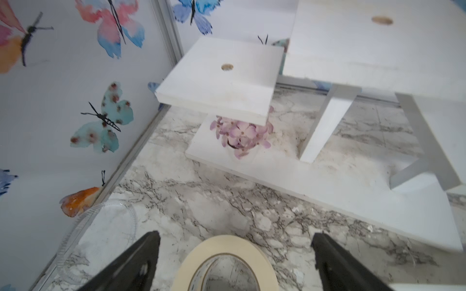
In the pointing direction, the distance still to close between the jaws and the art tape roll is 6.6 cm.
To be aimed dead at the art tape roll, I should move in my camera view down.
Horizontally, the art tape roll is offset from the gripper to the left.
